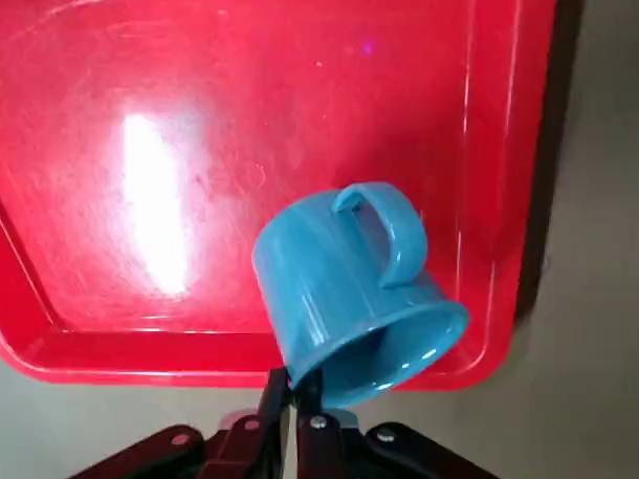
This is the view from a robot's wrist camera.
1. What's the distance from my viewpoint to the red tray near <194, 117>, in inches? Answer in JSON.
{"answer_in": 8.4}
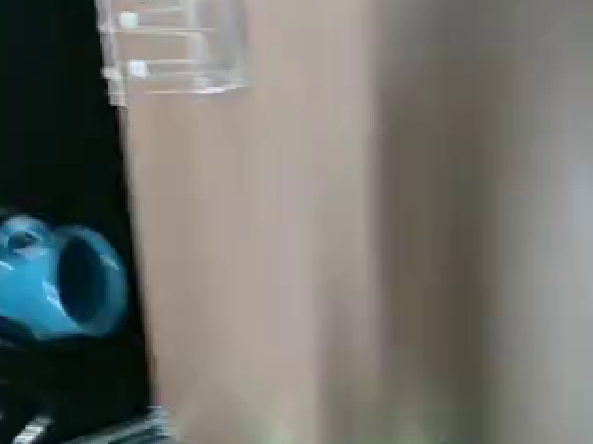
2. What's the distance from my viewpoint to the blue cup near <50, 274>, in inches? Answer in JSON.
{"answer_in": 17.9}
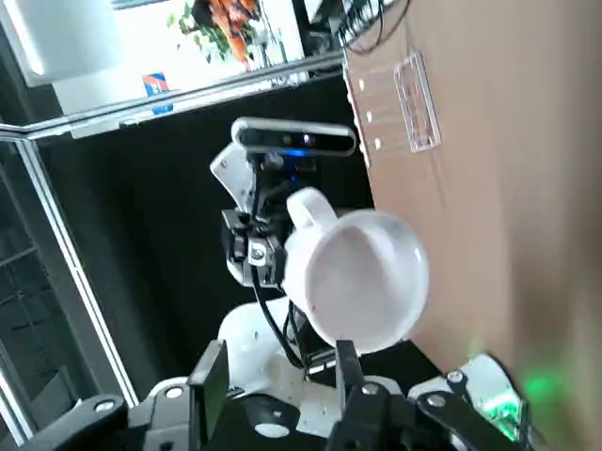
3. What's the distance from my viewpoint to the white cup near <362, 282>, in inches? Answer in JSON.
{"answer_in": 13.6}
